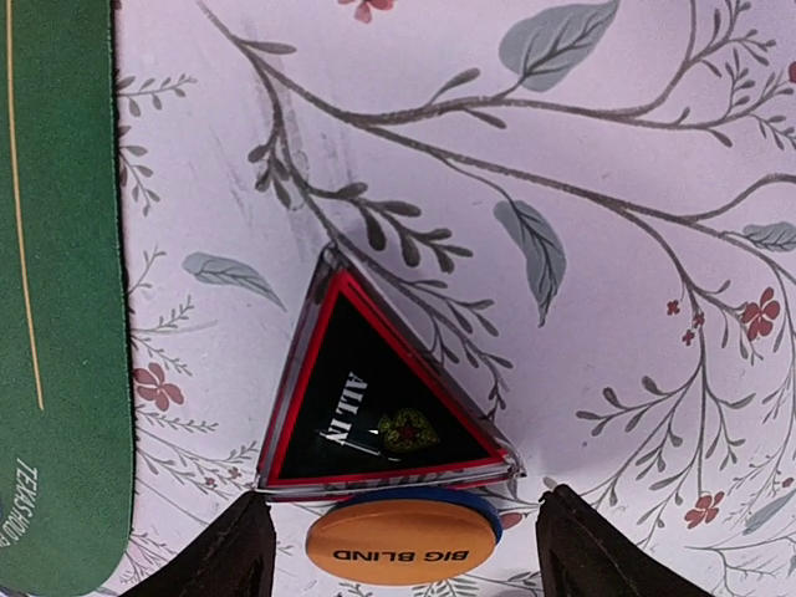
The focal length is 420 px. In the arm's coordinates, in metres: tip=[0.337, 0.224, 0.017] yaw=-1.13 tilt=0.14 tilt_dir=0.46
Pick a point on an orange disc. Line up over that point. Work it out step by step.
Orange disc: pixel (401, 554)
Spot straight below the gripper: (406, 512)
Gap right in the image ≈ -0.002 m
Gap up in the image ≈ -0.012 m
Image right, in the arm's axes = (cos(yaw), sin(yaw)) = (cos(-1.13), sin(-1.13)) = (0.427, -0.904)
Image up, in the arm's axes = (-sin(yaw), cos(yaw)) = (0.904, 0.427)
Move = gap right · image right + gap up · image up = -0.002 · (0.427, -0.904) + (-0.012) · (0.904, 0.427) = (-0.012, -0.003) m
New position = tip + move = (0.337, 0.224) + (-0.012, -0.003) = (0.325, 0.221) m
Length of the move = √((-0.012)² + (-0.003)²) = 0.012 m
Lined up to begin with (within 0.02 m)? 0.012 < 0.02, so yes
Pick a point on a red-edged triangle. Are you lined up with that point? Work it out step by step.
Red-edged triangle: pixel (372, 411)
Spot straight below the gripper: (406, 512)
Gap right in the image ≈ -0.007 m
Gap up in the image ≈ 0.028 m
Image right, in the arm's axes = (cos(yaw), sin(yaw)) = (cos(-1.13), sin(-1.13)) = (0.427, -0.904)
Image up, in the arm's axes = (-sin(yaw), cos(yaw)) = (0.904, 0.427)
Move = gap right · image right + gap up · image up = -0.007 · (0.427, -0.904) + 0.028 · (0.904, 0.427) = (0.022, 0.018) m
New position = tip + move = (0.337, 0.224) + (0.022, 0.018) = (0.359, 0.242) m
Length of the move = √(0.022² + 0.018²) = 0.028 m
Lined up (within 0.02 m)? 0.028 ≥ 0.02, so no
